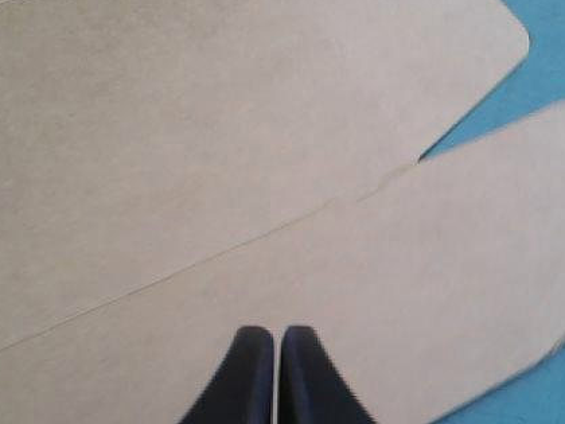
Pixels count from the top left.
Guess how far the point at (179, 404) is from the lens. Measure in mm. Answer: Somewhere near 255 millimeters.
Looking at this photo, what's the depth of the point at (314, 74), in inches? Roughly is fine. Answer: 13 inches or so.
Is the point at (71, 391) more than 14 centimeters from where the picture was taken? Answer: Yep
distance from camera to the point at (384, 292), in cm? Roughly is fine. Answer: I'd estimate 28 centimeters.
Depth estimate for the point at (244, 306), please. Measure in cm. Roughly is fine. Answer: About 28 centimeters.
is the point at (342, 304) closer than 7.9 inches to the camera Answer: Nope
